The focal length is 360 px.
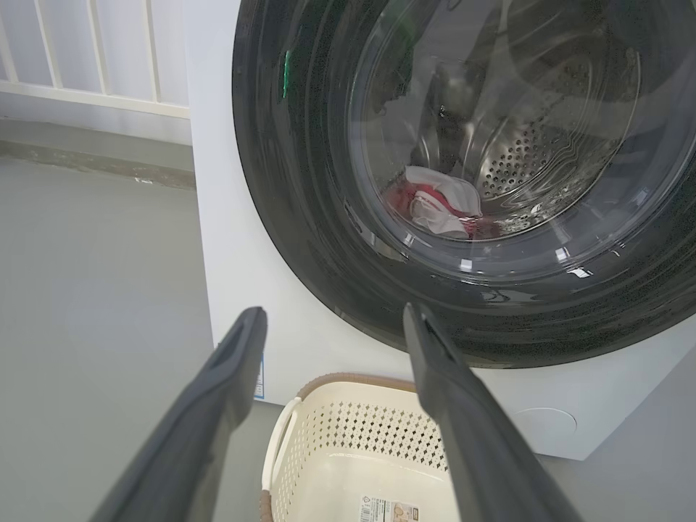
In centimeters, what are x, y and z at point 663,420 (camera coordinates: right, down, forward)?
(55.7, 28.3, 60.6)

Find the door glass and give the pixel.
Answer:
(535, 146)

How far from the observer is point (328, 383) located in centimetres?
44.6

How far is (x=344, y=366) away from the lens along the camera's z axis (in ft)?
1.516

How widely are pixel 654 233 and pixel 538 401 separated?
0.254 m

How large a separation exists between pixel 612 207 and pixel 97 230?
40.56 inches

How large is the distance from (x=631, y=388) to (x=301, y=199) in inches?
17.73

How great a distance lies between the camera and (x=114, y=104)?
38.89 inches

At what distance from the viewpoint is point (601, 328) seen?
0.328 m

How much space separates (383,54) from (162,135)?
1034mm

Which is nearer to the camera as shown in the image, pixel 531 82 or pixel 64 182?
pixel 531 82

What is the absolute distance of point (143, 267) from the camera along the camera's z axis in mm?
783

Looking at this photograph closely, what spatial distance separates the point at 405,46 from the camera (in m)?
0.285

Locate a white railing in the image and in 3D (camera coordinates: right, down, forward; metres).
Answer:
[53, 92], at (-0.862, -0.493, 0.976)

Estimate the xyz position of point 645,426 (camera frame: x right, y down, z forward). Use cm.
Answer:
(51.0, 28.5, 59.2)

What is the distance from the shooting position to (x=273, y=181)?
30.4cm

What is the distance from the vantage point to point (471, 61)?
29.5cm

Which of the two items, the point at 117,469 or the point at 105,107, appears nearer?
the point at 117,469

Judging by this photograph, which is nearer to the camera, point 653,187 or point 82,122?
point 653,187
